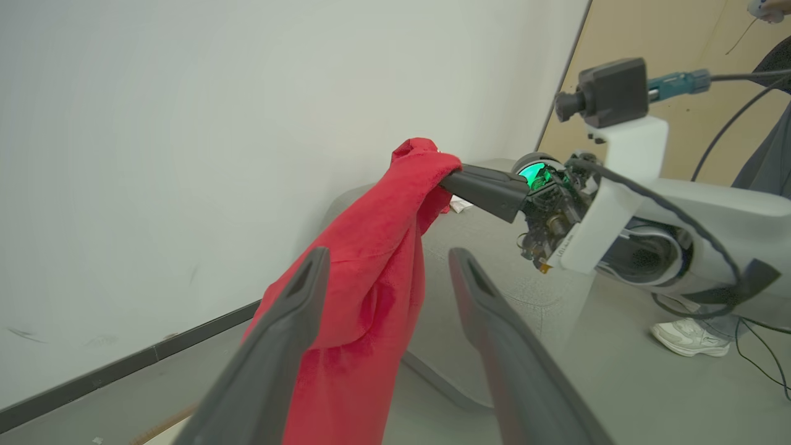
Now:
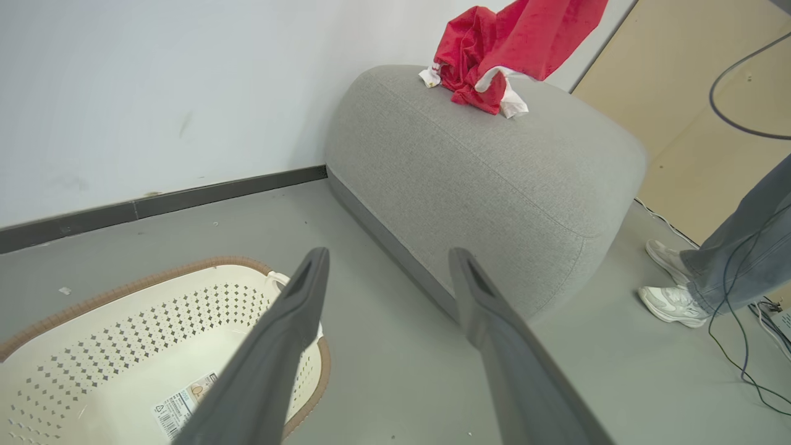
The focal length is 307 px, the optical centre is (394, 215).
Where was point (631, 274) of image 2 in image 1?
[638, 316]
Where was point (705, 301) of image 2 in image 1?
[714, 329]
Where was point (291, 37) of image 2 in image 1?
[272, 186]
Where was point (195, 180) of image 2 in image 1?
[206, 316]
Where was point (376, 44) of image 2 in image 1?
[343, 171]
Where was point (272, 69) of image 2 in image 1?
[261, 212]
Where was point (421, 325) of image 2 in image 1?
[429, 417]
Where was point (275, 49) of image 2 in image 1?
[261, 198]
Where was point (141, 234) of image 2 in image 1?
[162, 375]
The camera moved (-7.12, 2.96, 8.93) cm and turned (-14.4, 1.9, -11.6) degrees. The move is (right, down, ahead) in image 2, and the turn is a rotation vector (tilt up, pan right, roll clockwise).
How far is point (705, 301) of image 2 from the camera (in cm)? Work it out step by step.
In image 1: (714, 329)
Lens distortion: too large to triangulate
Depth ≈ 85.9 cm
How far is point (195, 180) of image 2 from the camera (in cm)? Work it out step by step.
In image 1: (206, 316)
Lens distortion: small
With the camera's turn undone = (206, 316) rotated by (14.4, -1.9, 11.6) degrees = (190, 198)
Disparity in y = 198 − 180 = 18 px
Pixels from centre = 198 − 215 = -17 px
Depth = (focal length × move down − pixels from centre × move ahead) / disparity = (307 × 2.96 − (-17) × 8.93) / 18 = (908.72 − (-151.81)) / 18 = 1060.53 / 18 = 58.9 cm
